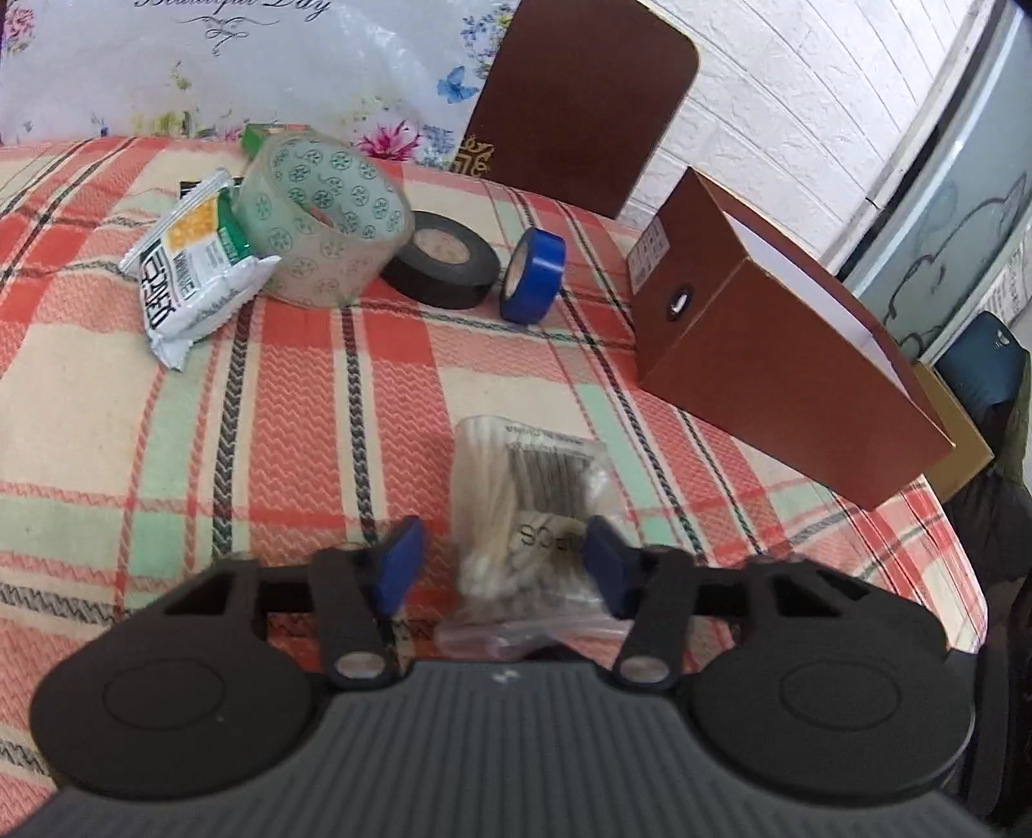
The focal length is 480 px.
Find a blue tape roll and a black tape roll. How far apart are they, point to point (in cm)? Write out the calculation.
Blue tape roll: pixel (534, 274), depth ≈ 23.8 cm
Black tape roll: pixel (442, 258), depth ≈ 25.5 cm
Difference across the image ≈ 5.1 cm
Depth difference = 25.5 − 23.8 = 1.7 cm
Straight-line distance = √(difference across the image² + depth difference²) = √(5.1² + 1.7²) = 5.4 cm
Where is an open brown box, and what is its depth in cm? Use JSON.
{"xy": [762, 342], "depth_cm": 23.3}
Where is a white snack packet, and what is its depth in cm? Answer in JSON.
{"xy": [194, 271], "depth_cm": 14.7}
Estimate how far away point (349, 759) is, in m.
0.043
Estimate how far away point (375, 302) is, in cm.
22.9
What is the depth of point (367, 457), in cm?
16.6
